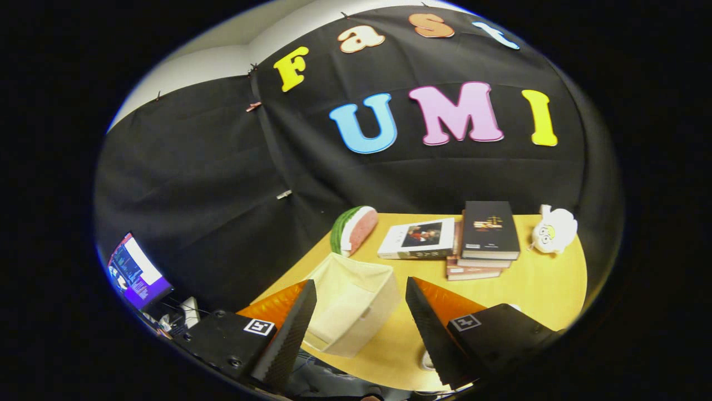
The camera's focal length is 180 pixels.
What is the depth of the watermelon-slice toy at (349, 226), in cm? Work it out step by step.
Real size ≈ 15.2 cm
Edge pixels: (337, 217), (365, 239)
Size in pixels = √((365 − 337)² + (239 − 217)²) = 36 px
Depth = focal length × real size ÷ size in pixels = 180 × 15.2 ÷ 36 = 76.0 cm
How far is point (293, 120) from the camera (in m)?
0.93
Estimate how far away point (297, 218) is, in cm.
120.9
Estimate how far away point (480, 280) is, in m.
0.41
